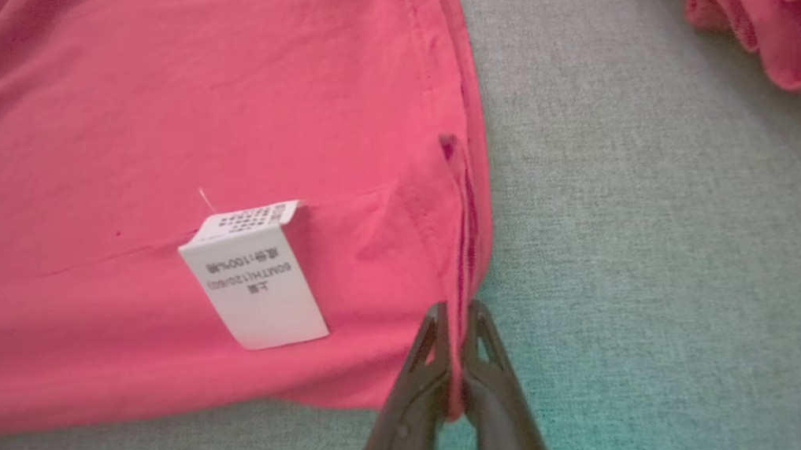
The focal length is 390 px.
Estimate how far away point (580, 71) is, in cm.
15.6
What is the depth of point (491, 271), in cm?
12.7
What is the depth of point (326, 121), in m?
0.15
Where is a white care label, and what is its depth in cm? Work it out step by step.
Location: (254, 279)
Edges: (236, 211), (266, 348)
Apparent size = √((266 − 236)² + (348 − 211)²) = 140 px
Actual size ≈ 4.0 cm
Depth = focal length × actual size ÷ apparent size = 390 × 4.0 ÷ 140 = 11.1 cm
